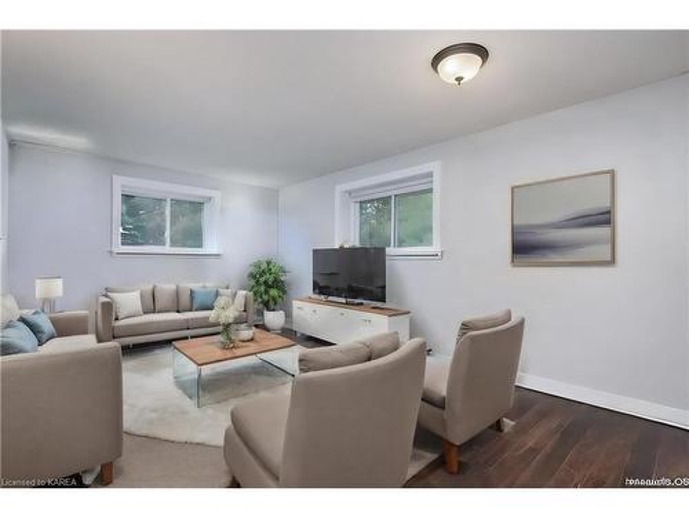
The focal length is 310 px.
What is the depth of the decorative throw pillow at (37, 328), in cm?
258.0
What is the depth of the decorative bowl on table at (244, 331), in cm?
298.8
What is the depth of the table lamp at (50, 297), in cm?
327.1
